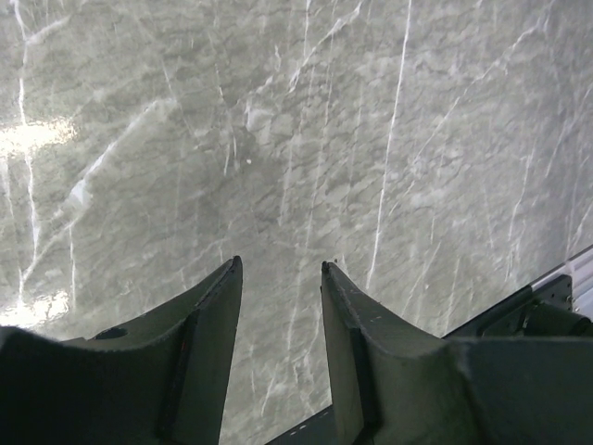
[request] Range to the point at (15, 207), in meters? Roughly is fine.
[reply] 0.22 m
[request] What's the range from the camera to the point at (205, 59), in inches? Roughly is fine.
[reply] 10 in
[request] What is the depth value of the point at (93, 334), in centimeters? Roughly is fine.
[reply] 26 cm
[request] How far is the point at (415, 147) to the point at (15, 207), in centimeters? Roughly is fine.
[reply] 34 cm
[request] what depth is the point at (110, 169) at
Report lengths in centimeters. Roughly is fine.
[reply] 25 cm
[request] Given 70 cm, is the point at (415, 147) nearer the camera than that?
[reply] yes
